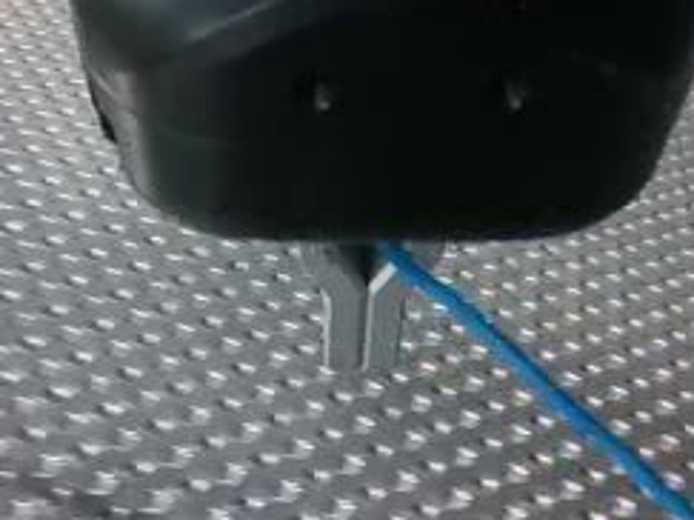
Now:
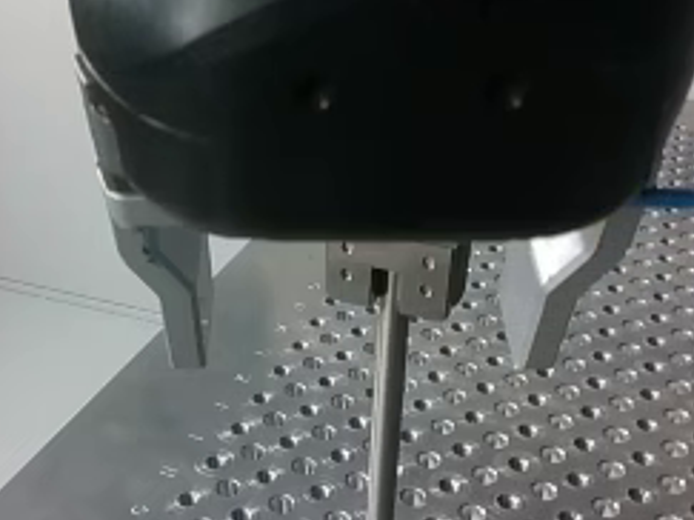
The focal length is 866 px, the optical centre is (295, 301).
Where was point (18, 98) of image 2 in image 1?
out of view
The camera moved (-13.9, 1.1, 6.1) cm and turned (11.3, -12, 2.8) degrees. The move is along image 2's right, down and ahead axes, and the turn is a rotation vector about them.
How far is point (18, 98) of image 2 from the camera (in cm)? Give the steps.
Same point in image 1: out of view, so can't triangulate
Depth ≈ 147.2 cm
